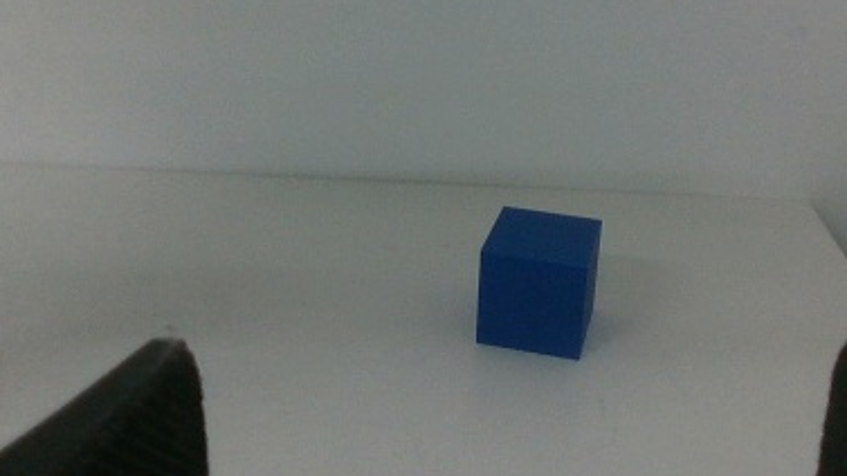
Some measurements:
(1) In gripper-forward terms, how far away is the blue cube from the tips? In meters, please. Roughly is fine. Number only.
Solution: 0.32
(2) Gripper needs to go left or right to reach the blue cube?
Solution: right
